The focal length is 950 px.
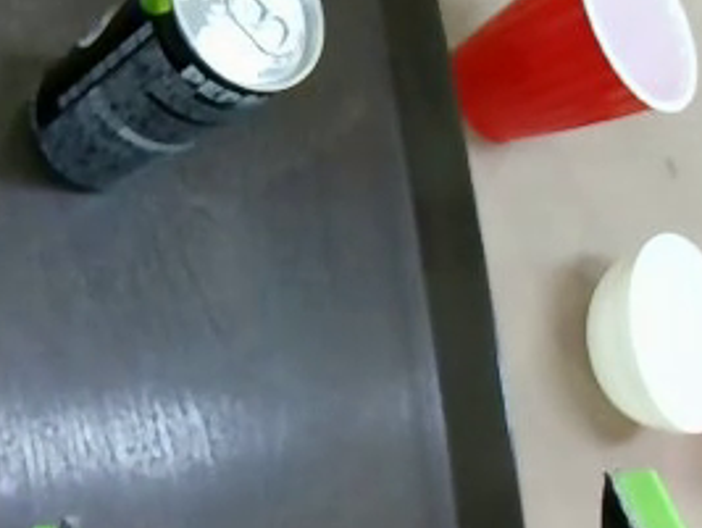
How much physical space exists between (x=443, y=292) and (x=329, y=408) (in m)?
0.084

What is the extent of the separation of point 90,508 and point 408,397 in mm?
167

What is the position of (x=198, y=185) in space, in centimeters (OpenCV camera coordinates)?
(-6.3, -3.2, 38.8)

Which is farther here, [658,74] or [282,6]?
[658,74]

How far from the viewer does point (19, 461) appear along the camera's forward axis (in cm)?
31.7

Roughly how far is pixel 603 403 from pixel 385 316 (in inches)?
6.82

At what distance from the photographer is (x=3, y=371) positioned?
31.9cm

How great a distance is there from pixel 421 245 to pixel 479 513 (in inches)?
5.19

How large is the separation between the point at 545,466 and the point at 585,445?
0.036 m

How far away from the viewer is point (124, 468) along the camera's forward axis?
1.128 feet

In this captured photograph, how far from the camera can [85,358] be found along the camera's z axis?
1.116ft

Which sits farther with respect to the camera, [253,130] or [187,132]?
[253,130]

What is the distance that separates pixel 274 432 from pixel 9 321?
12.2cm

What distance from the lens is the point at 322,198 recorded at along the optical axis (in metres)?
0.432

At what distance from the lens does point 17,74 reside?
34.2cm

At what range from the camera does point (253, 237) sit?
15.84 inches

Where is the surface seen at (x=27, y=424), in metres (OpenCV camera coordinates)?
(-0.113, 0.058, 0.322)

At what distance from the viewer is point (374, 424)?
42.7 cm

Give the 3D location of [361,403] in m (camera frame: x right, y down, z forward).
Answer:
(0.005, 0.063, 0.426)

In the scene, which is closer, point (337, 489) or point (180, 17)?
point (180, 17)

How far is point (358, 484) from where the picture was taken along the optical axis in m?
0.416
